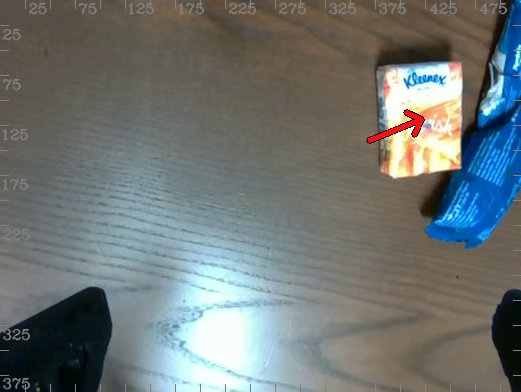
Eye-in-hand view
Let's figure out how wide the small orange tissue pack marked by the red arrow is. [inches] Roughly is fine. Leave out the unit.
2

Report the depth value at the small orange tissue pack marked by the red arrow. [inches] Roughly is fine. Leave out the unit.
11

